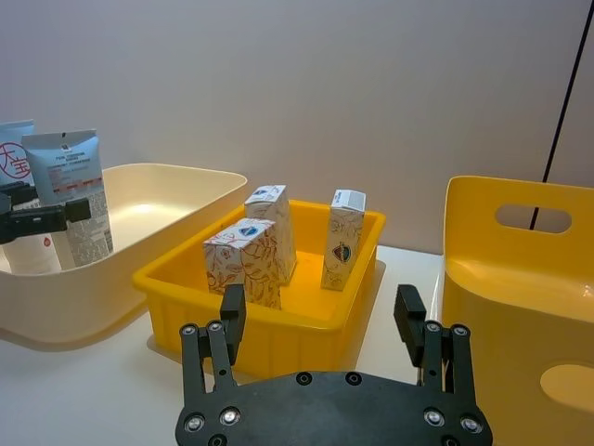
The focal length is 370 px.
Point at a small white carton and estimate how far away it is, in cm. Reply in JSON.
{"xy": [347, 208], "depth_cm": 37.0}
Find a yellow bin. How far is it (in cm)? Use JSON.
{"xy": [518, 285], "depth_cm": 43.6}
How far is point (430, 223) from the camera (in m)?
0.50
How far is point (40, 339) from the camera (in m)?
0.32
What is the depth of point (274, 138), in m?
0.54
